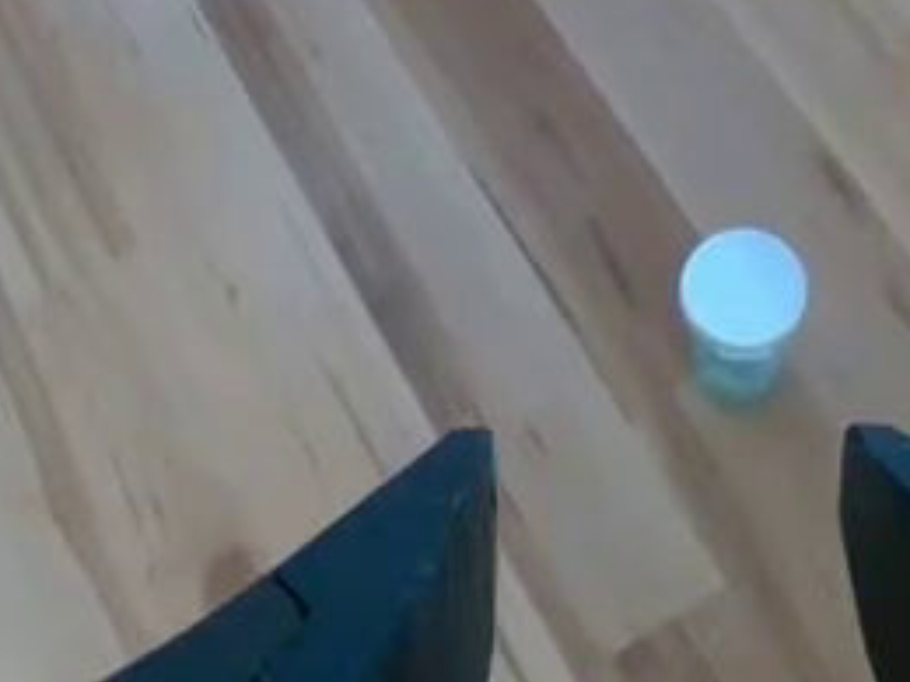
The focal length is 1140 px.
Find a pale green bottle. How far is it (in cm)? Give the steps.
Position in the image: (740, 306)
Opposite edges: (680, 316), (803, 316)
Apparent span = 803 − 680 = 123 px
True span ≈ 2.6 cm
Depth = focal length × true span / apparent span = 1140 × 2.6 / 123 = 24.1 cm
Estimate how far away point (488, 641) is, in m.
0.099
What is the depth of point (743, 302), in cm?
24.0
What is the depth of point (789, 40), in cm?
32.9
